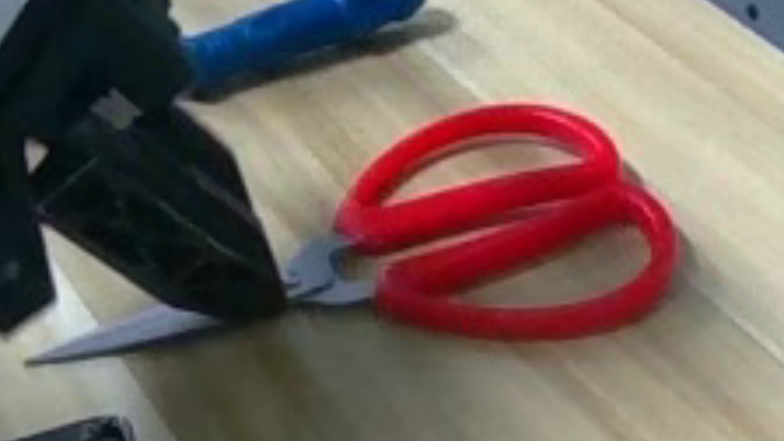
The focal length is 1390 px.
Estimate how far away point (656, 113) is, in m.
0.417
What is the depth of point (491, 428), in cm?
32.8
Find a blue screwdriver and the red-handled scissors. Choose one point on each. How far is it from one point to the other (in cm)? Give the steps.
Blue screwdriver: at (250, 50), depth ~ 42.2 cm
Red-handled scissors: at (516, 218), depth ~ 38.1 cm
Offset in the image plane ~ 9.7 cm
Depth offset = 42.2 - 38.1 = 4.1 cm
Total distance = sqrt(offset in the image plane**2 + depth offset**2) = sqrt(9.7**2 + 4.1**2) = 10.5 cm
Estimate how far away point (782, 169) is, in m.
0.399
